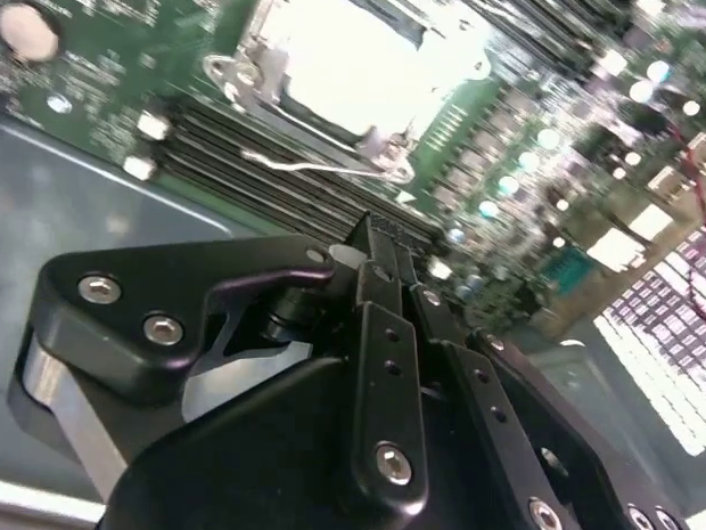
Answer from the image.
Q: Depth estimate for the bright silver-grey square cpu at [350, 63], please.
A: 18.3 centimetres.
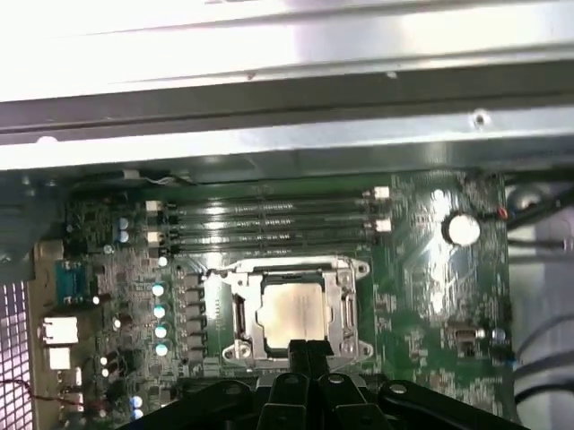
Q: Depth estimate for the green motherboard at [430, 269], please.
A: 24.1 centimetres.
